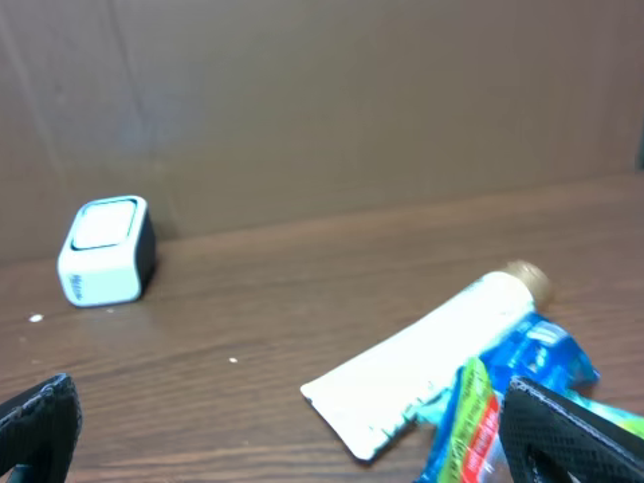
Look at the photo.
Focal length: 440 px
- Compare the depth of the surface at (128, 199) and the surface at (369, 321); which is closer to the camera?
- the surface at (369, 321)
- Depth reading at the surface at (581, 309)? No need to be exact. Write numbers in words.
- thirty-nine centimetres
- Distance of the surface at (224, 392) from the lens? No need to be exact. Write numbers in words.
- thirty-five centimetres
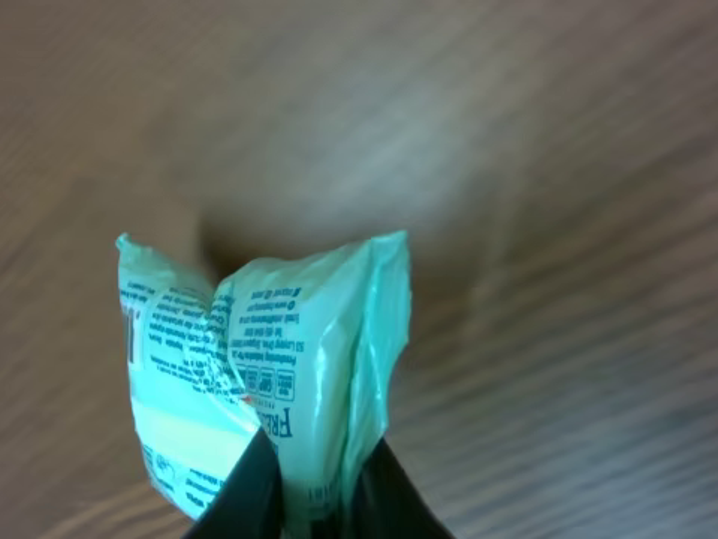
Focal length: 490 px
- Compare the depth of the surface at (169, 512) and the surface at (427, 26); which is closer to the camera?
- the surface at (427, 26)
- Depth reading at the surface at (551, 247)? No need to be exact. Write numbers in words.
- seventeen centimetres
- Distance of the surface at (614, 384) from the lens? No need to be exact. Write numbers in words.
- seventeen centimetres
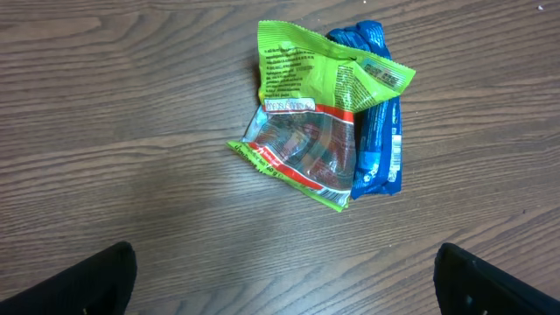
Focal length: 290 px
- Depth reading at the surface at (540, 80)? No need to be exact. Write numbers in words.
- thirty-six centimetres
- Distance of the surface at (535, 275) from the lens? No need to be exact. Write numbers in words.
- thirty-five centimetres
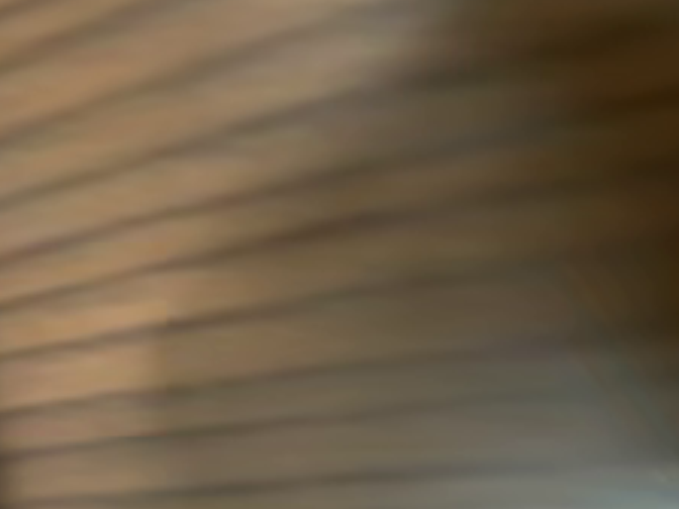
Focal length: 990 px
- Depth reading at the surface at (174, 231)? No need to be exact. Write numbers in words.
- twelve centimetres
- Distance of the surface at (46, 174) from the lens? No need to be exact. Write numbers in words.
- thirteen centimetres
